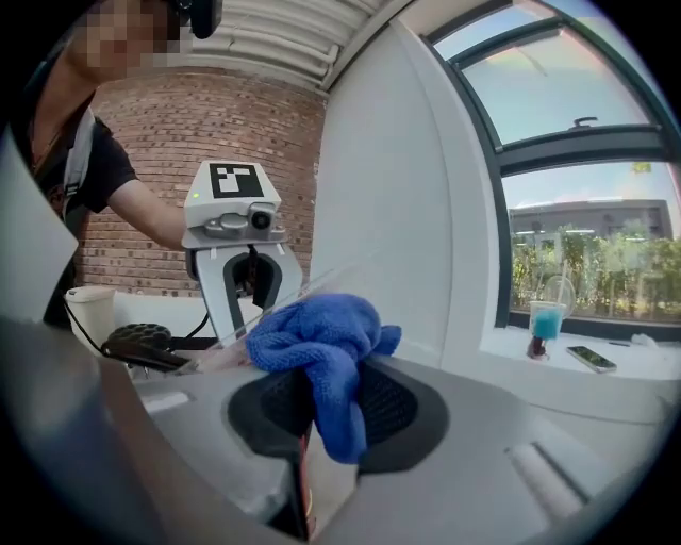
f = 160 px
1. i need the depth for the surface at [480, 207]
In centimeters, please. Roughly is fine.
31
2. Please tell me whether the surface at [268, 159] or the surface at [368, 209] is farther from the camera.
surface at [268, 159]
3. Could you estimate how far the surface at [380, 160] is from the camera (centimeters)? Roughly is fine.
63
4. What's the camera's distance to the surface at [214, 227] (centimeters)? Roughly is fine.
12
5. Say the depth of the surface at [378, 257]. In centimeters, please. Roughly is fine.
64
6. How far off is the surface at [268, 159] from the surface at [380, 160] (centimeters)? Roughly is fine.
94
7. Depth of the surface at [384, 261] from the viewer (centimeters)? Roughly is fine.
61
